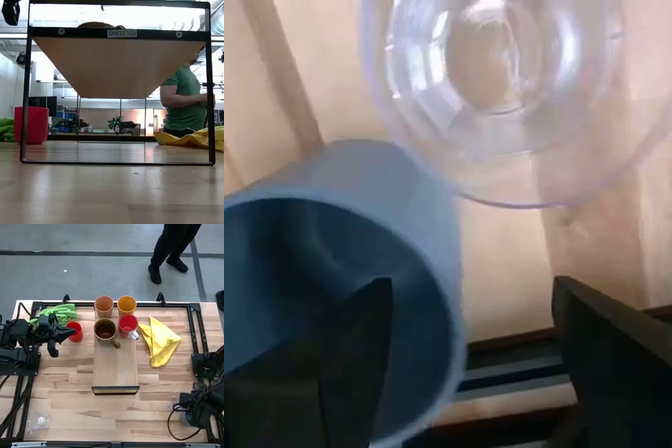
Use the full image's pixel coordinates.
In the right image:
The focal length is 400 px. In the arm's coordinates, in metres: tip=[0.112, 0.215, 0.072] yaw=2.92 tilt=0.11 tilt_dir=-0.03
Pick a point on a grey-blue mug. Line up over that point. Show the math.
Grey-blue mug: at (314, 280)
Going straight down, the gripper lands at: (483, 201)
Error right in the image ~ -0.075 m
Error up in the image ~ -0.035 m
Image right, in the arm's axes = (cos(yaw), sin(yaw)) = (cos(2.92), sin(2.92)) = (-0.976, 0.220)
Image up, in the arm's axes = (-sin(yaw), cos(yaw)) = (-0.220, -0.976)
Move = error right * image right + error up * image up = -0.075 * (-0.976, 0.220) + (-0.035) * (-0.220, -0.976) = (0.081, 0.018) m
Target = tip + move = (0.112, 0.215) + (0.081, 0.018) = (0.193, 0.233) m
Distance to move = sqrt(0.081**2 + 0.018**2) = 0.083 m
Lined up before the move (within 0.02 m)? 0.083 >= 0.02, so no
